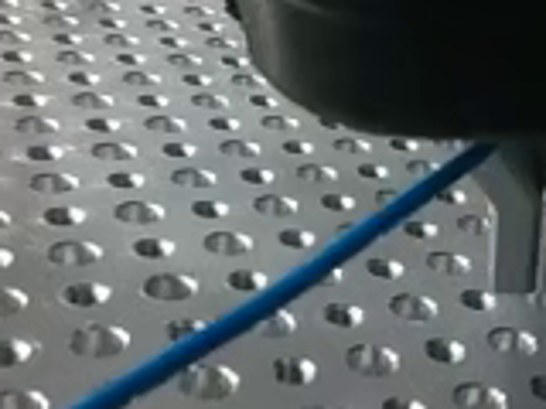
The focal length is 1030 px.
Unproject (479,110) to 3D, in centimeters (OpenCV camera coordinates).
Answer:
(1.9, -0.9, 9.5)

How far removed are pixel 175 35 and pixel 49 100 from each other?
62 mm

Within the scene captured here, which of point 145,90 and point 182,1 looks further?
point 182,1

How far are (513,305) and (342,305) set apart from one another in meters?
0.034

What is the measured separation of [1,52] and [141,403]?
0.489 ft

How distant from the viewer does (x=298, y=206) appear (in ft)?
0.743

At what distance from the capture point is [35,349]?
175 millimetres

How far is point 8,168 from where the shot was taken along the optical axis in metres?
0.229

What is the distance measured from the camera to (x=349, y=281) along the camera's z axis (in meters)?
0.201

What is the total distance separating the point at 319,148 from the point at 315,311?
7.2 cm

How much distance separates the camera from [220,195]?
227 mm

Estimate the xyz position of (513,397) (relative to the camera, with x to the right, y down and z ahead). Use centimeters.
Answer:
(4.1, 3.3, 17.3)

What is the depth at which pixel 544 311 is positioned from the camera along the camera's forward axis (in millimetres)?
198

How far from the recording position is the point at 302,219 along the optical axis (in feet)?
0.726

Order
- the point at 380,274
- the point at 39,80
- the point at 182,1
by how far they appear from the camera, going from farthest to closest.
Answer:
the point at 182,1, the point at 39,80, the point at 380,274

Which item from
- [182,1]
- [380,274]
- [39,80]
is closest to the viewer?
[380,274]

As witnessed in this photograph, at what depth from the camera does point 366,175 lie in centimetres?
24.9

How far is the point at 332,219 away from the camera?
8.76 inches

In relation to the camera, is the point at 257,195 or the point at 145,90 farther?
the point at 145,90

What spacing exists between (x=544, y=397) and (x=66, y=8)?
0.203 metres

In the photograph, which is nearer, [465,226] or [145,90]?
[465,226]

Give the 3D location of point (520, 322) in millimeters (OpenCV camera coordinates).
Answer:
(47, 23, 194)

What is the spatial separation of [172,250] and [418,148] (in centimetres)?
8.2
